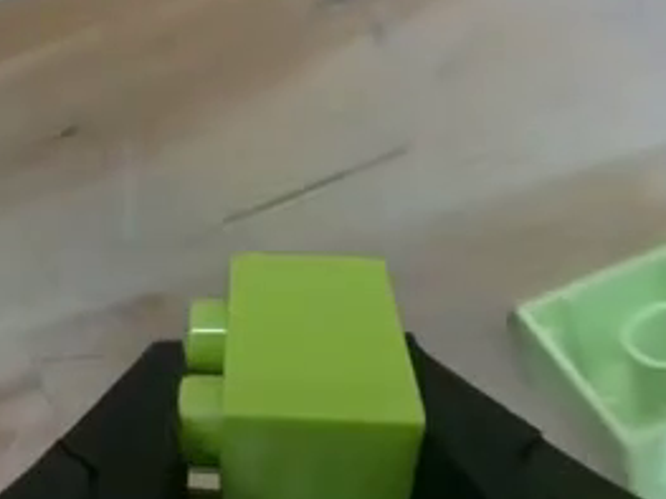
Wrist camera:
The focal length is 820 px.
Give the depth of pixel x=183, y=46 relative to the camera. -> 102mm, roughly.
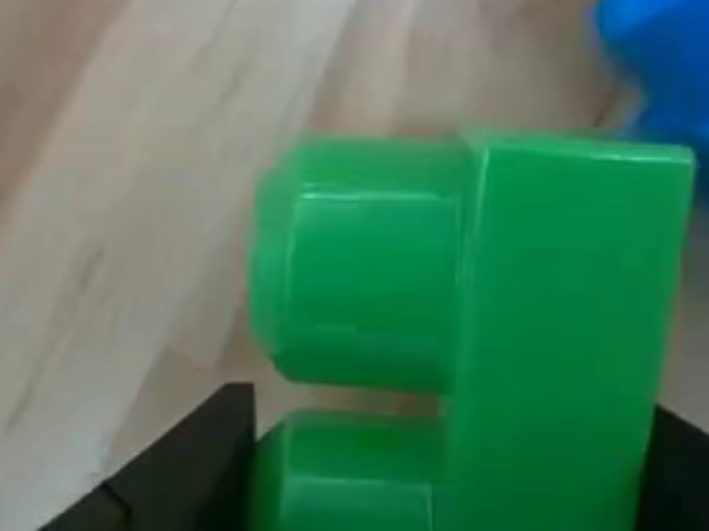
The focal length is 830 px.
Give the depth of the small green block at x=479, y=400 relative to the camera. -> 77mm, roughly.
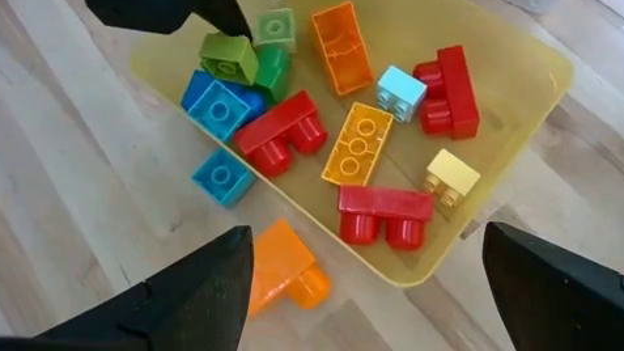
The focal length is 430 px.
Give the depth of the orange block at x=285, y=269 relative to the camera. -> 281mm, roughly.
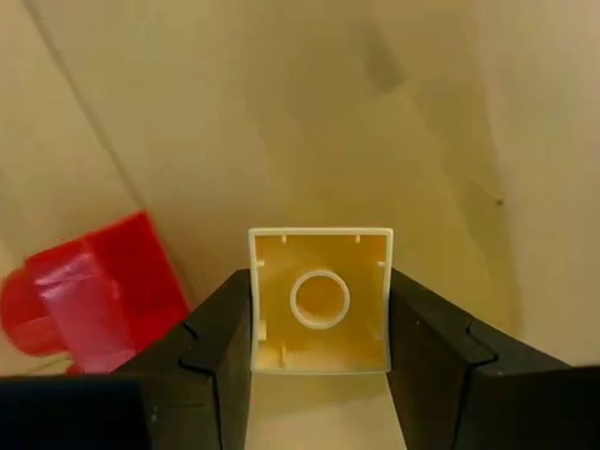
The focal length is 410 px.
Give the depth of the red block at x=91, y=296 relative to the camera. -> 105mm, roughly.
